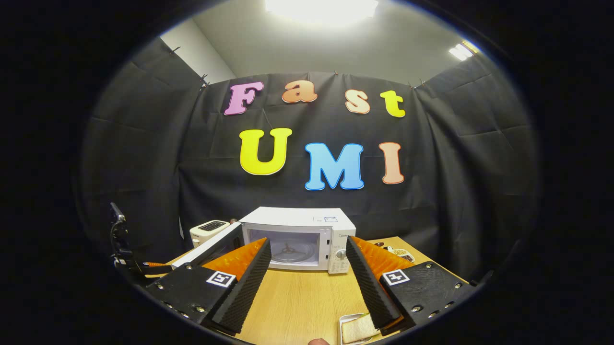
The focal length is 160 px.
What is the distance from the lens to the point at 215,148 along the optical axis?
0.857 m

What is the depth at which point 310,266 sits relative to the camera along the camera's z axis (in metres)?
0.473

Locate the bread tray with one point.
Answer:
(357, 328)

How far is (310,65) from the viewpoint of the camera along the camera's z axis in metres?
1.887

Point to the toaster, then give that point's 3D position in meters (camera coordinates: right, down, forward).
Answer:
(208, 231), at (-0.416, 0.267, 0.509)

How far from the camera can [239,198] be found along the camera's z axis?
0.832 m

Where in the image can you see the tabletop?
[297,297]

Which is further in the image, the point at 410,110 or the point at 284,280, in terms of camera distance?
the point at 410,110

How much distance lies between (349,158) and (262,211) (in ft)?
1.913

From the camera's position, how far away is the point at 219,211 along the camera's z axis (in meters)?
0.817

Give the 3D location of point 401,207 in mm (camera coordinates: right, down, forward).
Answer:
(594, 230, 823)

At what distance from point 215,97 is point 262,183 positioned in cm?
90.4

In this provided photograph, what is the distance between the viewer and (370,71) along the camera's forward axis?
1.835 metres

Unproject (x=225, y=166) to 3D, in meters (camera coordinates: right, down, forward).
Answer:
(-0.508, -0.061, 0.846)

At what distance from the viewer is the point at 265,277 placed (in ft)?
1.386

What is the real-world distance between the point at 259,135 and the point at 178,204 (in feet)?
2.655

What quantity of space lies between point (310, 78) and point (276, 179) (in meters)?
0.873

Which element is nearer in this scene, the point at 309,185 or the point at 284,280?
the point at 284,280

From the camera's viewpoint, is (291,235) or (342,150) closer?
(291,235)

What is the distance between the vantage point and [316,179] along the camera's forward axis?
85.5 cm
